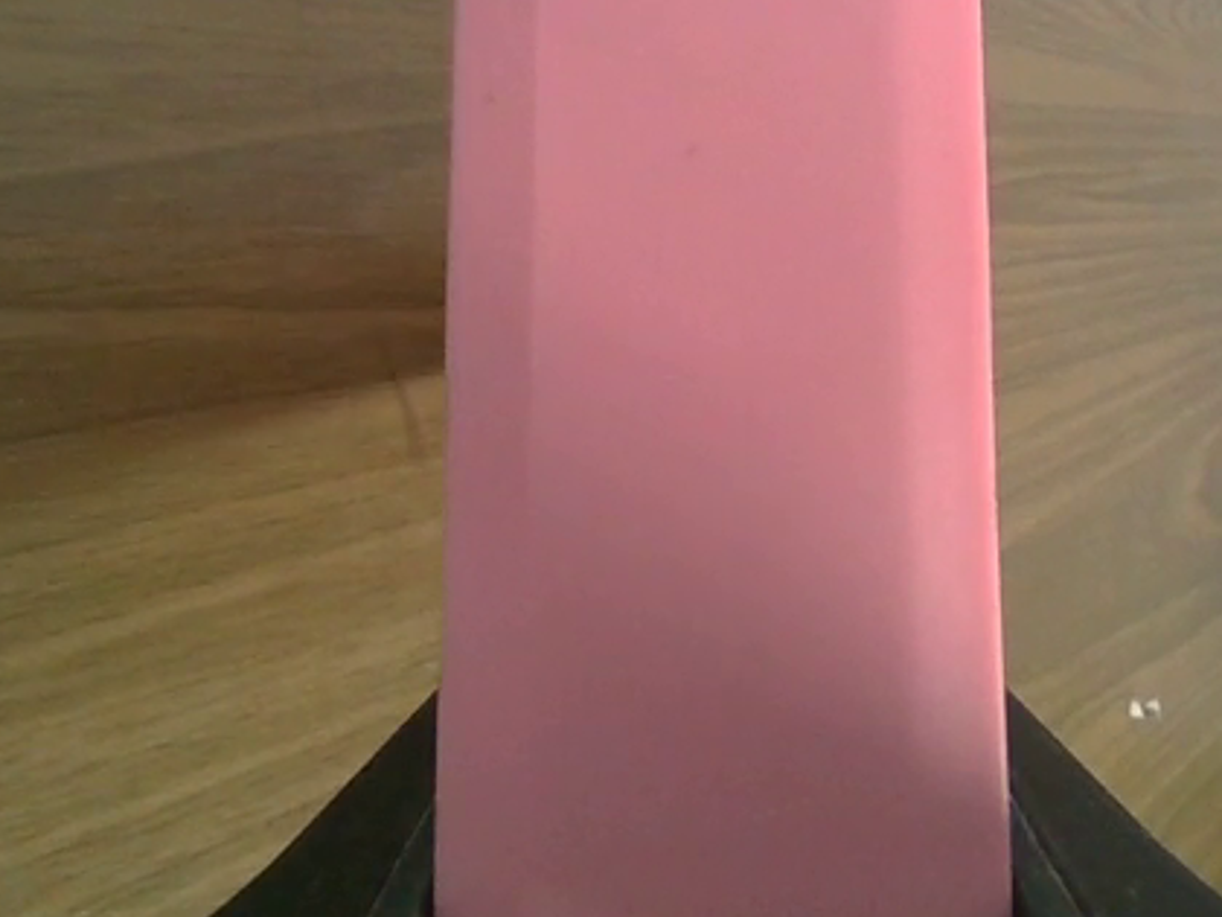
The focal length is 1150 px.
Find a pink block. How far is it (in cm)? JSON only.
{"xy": [725, 726], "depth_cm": 5.6}
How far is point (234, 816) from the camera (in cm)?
12.8
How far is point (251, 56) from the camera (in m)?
0.16
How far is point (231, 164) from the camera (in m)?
0.15
